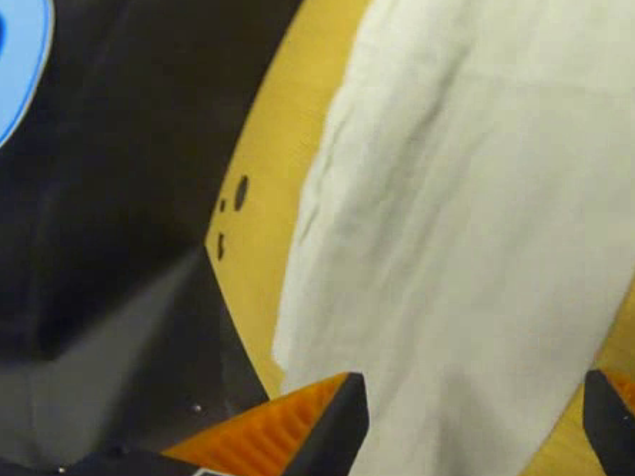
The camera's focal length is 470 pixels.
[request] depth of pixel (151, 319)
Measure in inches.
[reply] about 29.1 in
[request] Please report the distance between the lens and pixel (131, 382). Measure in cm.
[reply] about 68.0 cm
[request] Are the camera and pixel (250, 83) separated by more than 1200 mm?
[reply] no
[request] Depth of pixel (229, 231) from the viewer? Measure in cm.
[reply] about 67.3 cm
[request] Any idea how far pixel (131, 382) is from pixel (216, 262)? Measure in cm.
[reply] about 27.7 cm
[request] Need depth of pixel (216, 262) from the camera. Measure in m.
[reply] about 0.713 m
